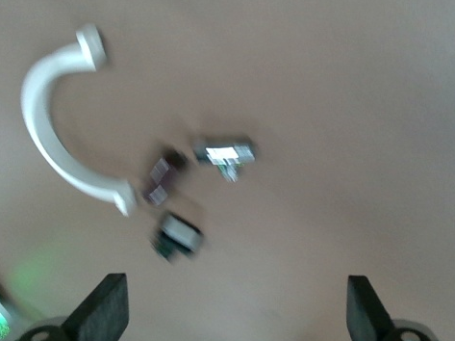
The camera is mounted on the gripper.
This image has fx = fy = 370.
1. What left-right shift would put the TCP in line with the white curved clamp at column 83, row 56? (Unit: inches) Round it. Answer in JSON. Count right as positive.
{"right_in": -6}
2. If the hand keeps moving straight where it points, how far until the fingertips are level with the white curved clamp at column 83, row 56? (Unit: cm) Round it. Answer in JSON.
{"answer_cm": 19}
